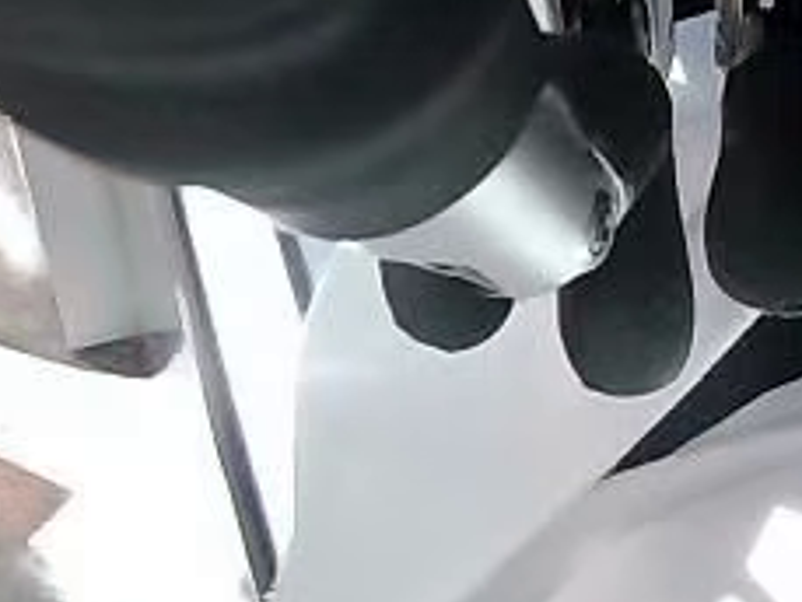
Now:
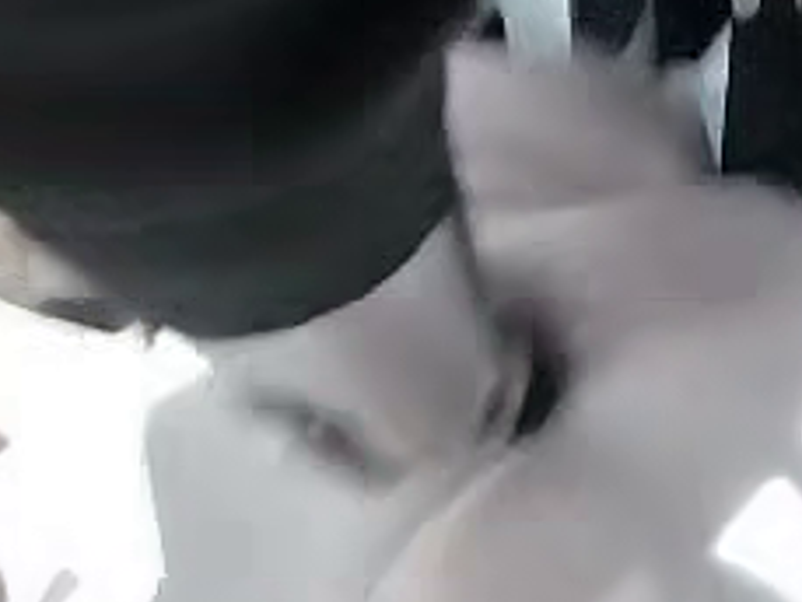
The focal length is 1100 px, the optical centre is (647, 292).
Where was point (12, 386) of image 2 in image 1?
[68, 436]
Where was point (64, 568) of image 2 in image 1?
out of view
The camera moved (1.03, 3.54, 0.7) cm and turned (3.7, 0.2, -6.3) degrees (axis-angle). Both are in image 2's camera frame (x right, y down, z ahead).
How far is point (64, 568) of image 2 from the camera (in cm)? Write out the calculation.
Same point in image 1: out of view, so can't triangulate
Depth by eye ≈ 56.6 cm
